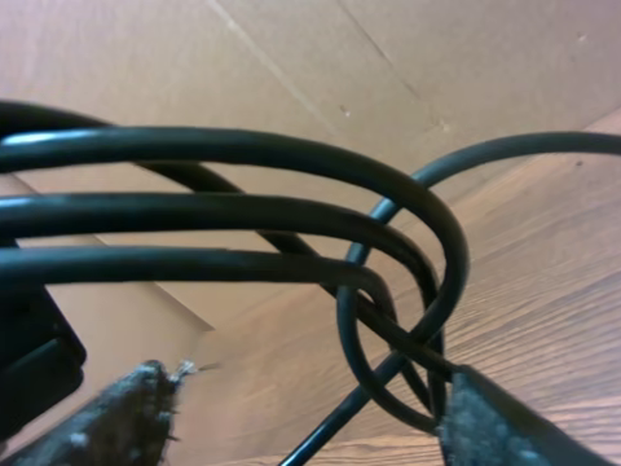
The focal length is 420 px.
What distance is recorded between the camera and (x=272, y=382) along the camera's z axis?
2.413ft

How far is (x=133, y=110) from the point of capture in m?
0.774

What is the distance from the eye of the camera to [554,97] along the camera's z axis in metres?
0.547

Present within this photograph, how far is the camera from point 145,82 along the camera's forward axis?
726 millimetres

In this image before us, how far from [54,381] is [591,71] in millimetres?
627

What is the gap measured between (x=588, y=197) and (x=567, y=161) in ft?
0.278

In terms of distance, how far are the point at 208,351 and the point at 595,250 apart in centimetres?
90.3

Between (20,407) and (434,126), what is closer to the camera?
(20,407)

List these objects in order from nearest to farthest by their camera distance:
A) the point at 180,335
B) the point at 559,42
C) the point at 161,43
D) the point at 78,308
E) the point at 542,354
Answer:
the point at 542,354 → the point at 559,42 → the point at 161,43 → the point at 78,308 → the point at 180,335

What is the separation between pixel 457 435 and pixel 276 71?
2.066ft

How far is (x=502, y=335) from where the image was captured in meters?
0.441

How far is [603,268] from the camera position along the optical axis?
0.403 metres

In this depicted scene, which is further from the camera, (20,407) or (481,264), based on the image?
(481,264)

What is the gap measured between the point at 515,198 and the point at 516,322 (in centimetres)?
20.3

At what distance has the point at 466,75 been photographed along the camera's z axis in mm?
564

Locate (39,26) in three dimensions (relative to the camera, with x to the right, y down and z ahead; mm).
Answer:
(-468, -356, 723)

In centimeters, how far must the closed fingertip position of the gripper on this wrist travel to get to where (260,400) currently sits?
68.2

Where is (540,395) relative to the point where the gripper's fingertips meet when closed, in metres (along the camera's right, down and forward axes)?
(0.203, 0.110, 0.274)

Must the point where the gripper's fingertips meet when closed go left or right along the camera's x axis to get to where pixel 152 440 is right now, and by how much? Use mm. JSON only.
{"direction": "left", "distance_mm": 32}

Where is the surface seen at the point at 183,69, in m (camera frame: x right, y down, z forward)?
(-0.208, -0.268, 0.687)

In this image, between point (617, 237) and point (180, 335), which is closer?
point (617, 237)

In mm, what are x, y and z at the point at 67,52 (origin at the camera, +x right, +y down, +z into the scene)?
(-426, -317, 737)

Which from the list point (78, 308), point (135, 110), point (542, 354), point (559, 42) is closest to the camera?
point (542, 354)

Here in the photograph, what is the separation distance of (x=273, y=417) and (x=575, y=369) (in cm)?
44.8

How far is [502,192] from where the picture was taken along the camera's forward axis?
1.970ft

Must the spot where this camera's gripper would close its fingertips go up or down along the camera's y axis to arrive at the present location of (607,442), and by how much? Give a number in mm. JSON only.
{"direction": "down", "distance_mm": 122}

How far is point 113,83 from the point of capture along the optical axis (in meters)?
0.750
